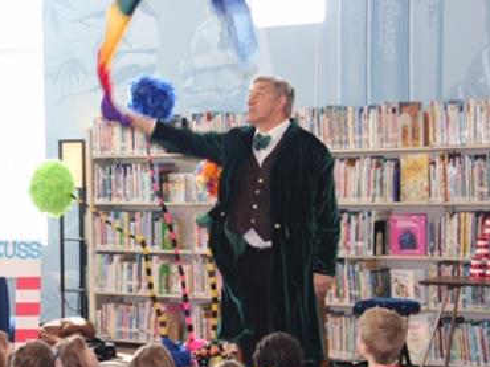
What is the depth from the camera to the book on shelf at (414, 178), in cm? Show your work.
Edge pixels: (414, 153), (414, 203)
Physical size across the view ≈ 31.5 cm
Size in the image = 203 - 153 = 50 px
Focal length ≈ 1150 px
Distance = focal length · physical size / size in the image = 1150 · 31.5 / 50 = 724.5 cm
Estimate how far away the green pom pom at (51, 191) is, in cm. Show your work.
Edge pixels: (51, 159), (51, 216)
Physical size across the view ≈ 34.6 cm
Size in the image = 216 - 159 = 57 px
Distance = focal length · physical size / size in the image = 1150 · 34.6 / 57 = 698.1 cm
